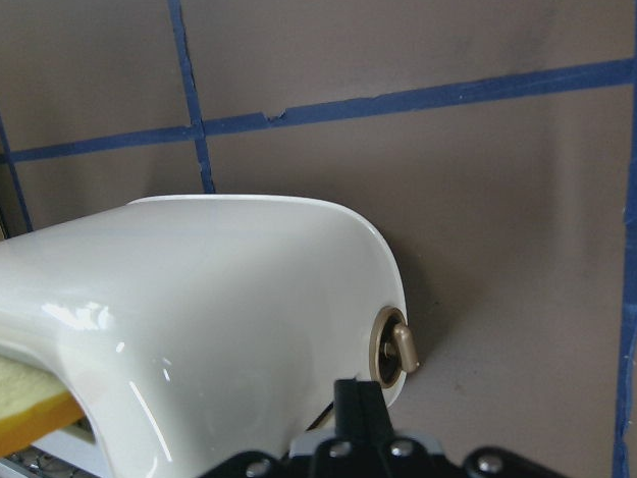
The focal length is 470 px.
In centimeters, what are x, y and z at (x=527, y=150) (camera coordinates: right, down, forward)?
(9.6, -4.1, 21.5)

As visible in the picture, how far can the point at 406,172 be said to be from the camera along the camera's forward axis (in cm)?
24.7

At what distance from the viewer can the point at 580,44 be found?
192 millimetres

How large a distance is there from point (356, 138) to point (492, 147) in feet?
0.236

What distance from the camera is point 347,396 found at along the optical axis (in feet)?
0.471

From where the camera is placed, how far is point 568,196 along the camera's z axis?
21.2 centimetres

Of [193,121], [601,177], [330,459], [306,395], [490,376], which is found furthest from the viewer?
[193,121]

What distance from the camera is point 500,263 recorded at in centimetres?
23.6

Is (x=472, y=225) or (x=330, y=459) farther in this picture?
(x=472, y=225)

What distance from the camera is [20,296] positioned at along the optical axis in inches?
6.73

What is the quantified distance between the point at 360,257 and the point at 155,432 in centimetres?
12.0

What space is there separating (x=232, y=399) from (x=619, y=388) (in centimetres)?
18.9

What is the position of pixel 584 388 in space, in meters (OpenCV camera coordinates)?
(0.133, 0.075, 0.234)

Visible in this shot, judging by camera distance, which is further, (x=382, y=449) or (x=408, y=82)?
(x=408, y=82)

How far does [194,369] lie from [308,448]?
1.74 inches

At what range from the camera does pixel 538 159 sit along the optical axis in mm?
213

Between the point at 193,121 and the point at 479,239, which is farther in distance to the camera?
the point at 193,121

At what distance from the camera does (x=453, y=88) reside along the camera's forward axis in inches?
8.79

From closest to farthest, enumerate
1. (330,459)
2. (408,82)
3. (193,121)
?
(330,459) → (408,82) → (193,121)

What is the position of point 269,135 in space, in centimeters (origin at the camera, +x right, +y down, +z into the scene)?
(-2.9, -6.3, 28.4)

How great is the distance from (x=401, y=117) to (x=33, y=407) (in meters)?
0.199

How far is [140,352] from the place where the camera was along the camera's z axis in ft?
0.472

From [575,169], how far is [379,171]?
94 mm
